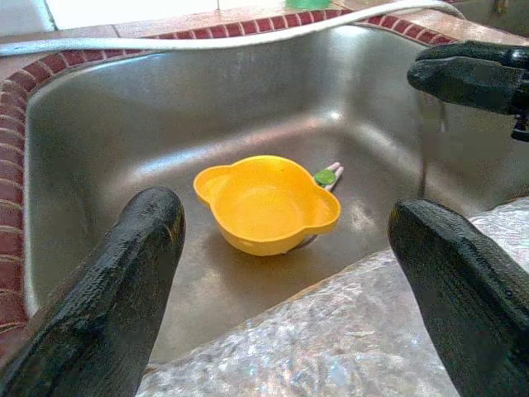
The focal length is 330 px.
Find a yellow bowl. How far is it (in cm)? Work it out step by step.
Pixel: (267, 203)
Endpoints: (218, 225), (313, 177)
Apparent span = √((313 − 218)² + (225 − 177)²) = 106 px
Actual span ≈ 11.0 cm
Distance = focal length × actual span ÷ apparent span = 330 × 11.0 ÷ 106 = 34.2 cm
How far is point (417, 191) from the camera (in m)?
0.41
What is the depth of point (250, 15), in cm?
41.0
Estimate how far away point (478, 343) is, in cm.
6.5
